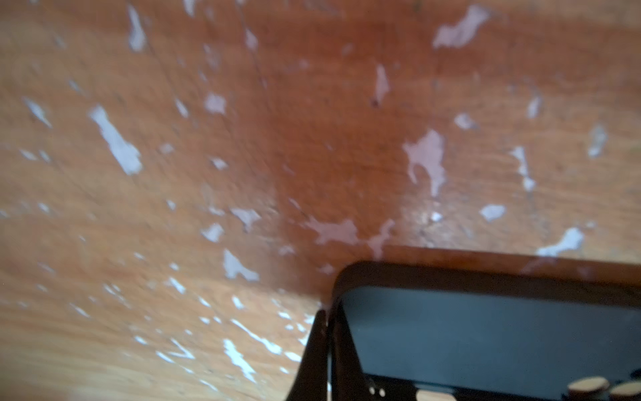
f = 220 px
Q1. how far behind the surface at column 287, row 14, depth-wise, is the surface at column 308, row 293?
A1. 4.0 cm.

Q2. The surface at column 144, row 343 or the surface at column 102, row 251: which one is nearer the camera?
A2. The surface at column 102, row 251.

Q3. What's the z-distance of the surface at column 505, row 342 from the camera?
A3. 8.6 cm.

Q4. depth from camera for the surface at column 236, row 229
A4. 8.3 cm.

Q5. How far does the camera sit from the surface at column 199, row 296?
A5. 10.1 cm.

